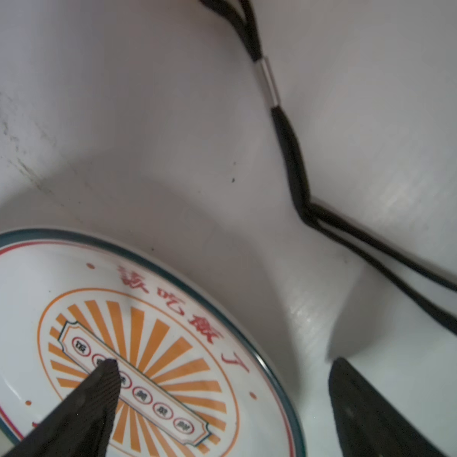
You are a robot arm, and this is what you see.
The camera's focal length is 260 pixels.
the sunburst plate at (117, 336) forward offset from the fingertips along the tool axis (millimeters):
23
hand lateral shift for the sunburst plate at (117, 336) (millimeters; positive means right):
-51
